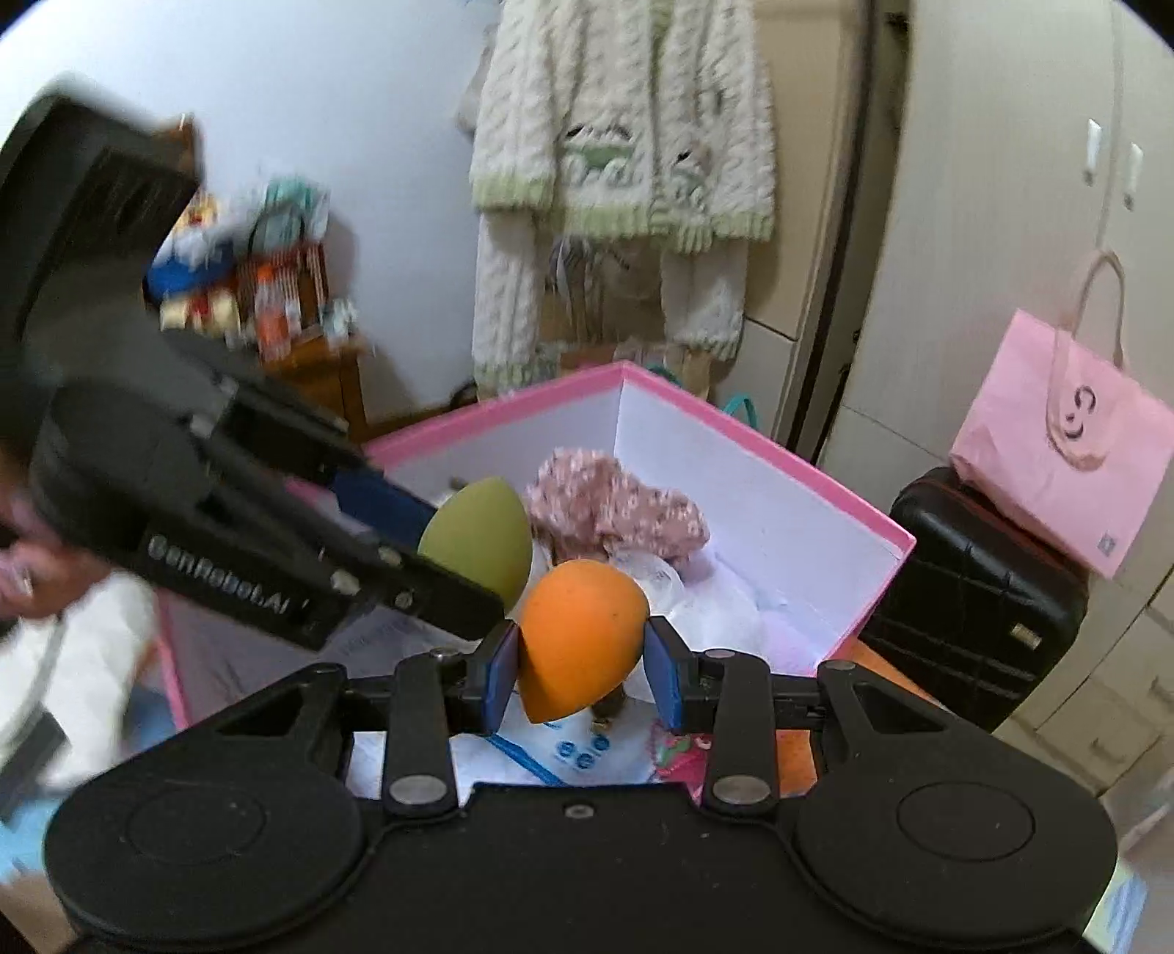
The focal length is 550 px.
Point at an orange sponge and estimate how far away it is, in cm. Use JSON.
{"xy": [579, 634], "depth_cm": 14.1}
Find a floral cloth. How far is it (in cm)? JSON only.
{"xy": [617, 506], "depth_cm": 23.2}
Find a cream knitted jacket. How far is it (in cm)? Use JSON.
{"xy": [623, 147], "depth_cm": 72.3}
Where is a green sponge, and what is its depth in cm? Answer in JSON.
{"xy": [480, 535], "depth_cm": 17.7}
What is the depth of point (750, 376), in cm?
117.3
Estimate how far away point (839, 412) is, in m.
0.917
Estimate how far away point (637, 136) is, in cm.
72.0
